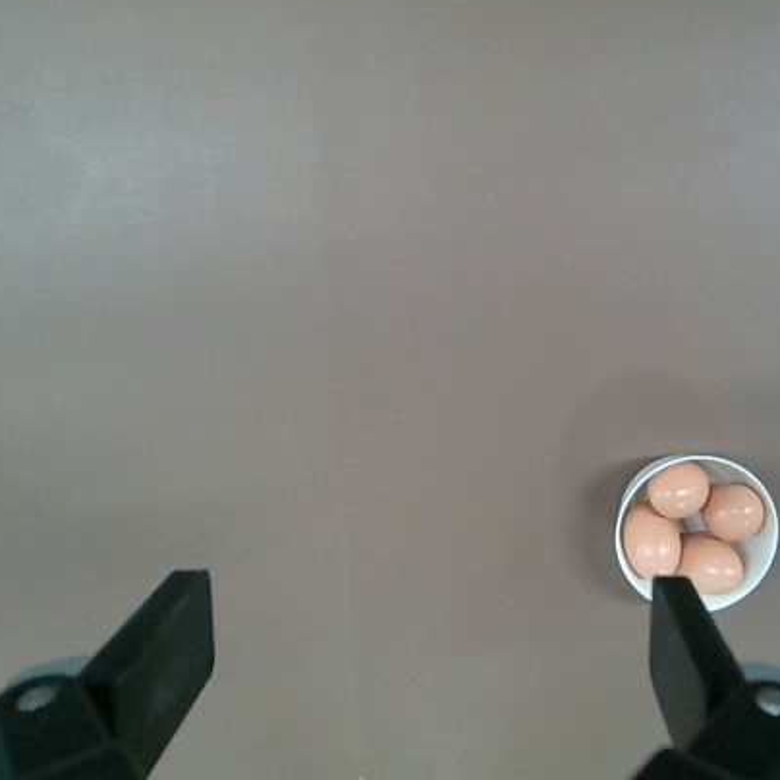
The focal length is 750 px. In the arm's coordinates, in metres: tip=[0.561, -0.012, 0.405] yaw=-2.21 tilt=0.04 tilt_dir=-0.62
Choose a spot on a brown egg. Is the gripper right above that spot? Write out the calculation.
Brown egg: at (711, 566)
Where the gripper would land: (468, 357)
Error right in the image ~ 0.168 m
Error up in the image ~ -0.143 m
Image right, in the arm's axes = (cos(yaw), sin(yaw)) = (cos(-2.21), sin(-2.21)) = (-0.597, -0.803)
Image up, in the arm's axes = (-sin(yaw), cos(yaw)) = (0.803, -0.597)
Move = error right * image right + error up * image up = 0.168 * (-0.597, -0.803) + (-0.143) * (0.803, -0.597) = (-0.215, -0.050) m
Target = tip + move = (0.561, -0.012) + (-0.215, -0.050) = (0.346, -0.062) m
Distance to move = sqrt((-0.215)**2 + (-0.050)**2) = 0.221 m
Lined up (within 0.02 m)? 0.221 >= 0.02, so no
